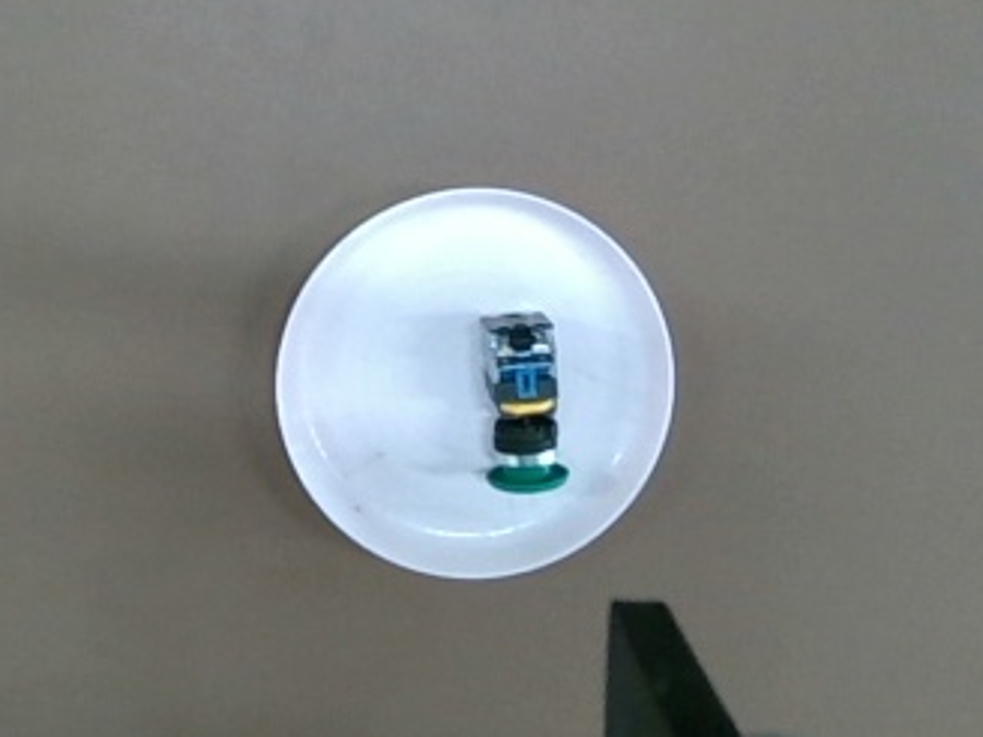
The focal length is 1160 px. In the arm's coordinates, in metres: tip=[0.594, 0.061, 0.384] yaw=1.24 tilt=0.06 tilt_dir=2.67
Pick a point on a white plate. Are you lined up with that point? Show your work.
White plate: pixel (379, 378)
Going straight down, the gripper lands at: (317, 286)
Offset right in the image ≈ 0.028 m
Offset up in the image ≈ -0.045 m
Image right, in the arm's axes = (cos(yaw), sin(yaw)) = (cos(1.24), sin(1.24)) = (0.325, 0.946)
Image up, in the arm's axes = (-sin(yaw), cos(yaw)) = (-0.946, 0.325)
Move = offset right × image right + offset up × image up = 0.028 × (0.325, 0.946) + (-0.045) × (-0.946, 0.325) = (0.052, 0.012) m
Goal = tip + move = (0.594, 0.061) + (0.052, 0.012) = (0.646, 0.073) m
Distance to move = √(0.052² + 0.012²) = 0.053 m
Lined up (within 0.02 m)? 0.053 ≥ 0.02, so no
